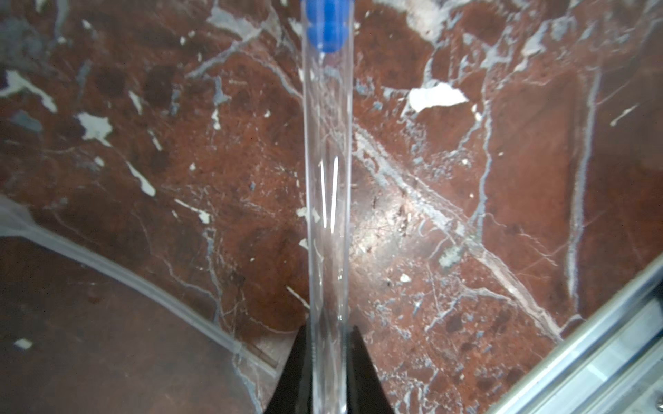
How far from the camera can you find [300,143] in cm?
9.5

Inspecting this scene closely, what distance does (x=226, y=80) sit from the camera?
88 millimetres

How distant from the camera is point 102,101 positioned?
0.270ft

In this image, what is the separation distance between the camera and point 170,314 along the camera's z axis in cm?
9.6

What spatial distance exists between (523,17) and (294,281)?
0.15 m

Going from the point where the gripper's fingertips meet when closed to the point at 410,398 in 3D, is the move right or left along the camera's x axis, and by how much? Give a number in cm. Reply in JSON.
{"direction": "right", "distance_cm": 4.3}

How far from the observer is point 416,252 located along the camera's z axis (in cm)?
11.1

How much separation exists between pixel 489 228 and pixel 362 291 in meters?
0.07

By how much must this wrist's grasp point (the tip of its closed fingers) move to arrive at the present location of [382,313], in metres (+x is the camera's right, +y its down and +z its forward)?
(0.026, -0.003, 0.018)

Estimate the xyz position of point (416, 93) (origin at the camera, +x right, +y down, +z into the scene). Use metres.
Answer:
(0.037, -0.045, 0.100)

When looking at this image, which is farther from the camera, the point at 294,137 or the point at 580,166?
the point at 580,166

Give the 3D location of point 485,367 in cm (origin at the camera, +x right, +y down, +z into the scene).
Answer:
(8.5, 8.3, 12.7)

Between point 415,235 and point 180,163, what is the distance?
103mm

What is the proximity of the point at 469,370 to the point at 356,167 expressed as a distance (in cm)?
12.0

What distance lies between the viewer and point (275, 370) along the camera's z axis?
107 millimetres

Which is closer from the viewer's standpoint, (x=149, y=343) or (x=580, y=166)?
(x=149, y=343)

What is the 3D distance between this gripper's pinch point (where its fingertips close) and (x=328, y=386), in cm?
2.6

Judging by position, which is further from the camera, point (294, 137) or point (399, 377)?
point (399, 377)

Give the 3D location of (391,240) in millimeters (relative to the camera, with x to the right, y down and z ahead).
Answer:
(28, 15, 108)

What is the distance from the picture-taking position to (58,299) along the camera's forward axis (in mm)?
89

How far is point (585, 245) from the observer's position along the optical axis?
0.13m

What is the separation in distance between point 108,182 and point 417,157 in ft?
0.41

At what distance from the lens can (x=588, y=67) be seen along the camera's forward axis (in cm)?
11.2

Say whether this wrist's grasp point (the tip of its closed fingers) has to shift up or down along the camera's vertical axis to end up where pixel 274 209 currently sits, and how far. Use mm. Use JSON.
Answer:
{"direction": "up", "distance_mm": 50}

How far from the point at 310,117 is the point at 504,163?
0.09 meters
